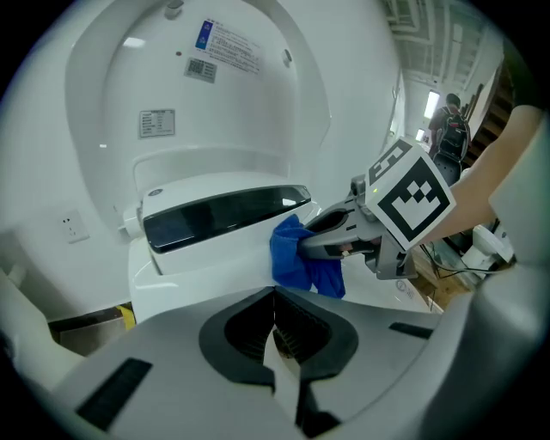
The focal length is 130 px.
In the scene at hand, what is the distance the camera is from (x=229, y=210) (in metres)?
0.159

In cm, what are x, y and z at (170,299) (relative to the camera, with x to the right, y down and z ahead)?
(-10.1, 7.6, 9.5)

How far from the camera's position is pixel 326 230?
0.163 m

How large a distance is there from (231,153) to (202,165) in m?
0.056

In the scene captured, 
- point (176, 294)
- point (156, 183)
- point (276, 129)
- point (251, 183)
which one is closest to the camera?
point (176, 294)

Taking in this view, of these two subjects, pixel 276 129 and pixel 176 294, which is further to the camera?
pixel 276 129

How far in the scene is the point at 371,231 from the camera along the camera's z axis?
4.23 inches

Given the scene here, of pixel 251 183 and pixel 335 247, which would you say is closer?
pixel 335 247

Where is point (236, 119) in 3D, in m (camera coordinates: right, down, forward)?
(-0.066, -0.178, 0.188)

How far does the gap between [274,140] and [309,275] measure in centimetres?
27.7

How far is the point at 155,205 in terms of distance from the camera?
0.393 feet

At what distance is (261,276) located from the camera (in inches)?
6.46

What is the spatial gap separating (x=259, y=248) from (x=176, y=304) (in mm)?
123

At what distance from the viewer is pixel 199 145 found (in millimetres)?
163

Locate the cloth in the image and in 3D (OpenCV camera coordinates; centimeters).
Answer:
[301, 262], at (3.7, 5.8, 17.5)

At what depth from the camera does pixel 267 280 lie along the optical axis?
0.164 metres

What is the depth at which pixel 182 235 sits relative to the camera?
0.119 metres

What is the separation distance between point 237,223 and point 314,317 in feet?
0.430
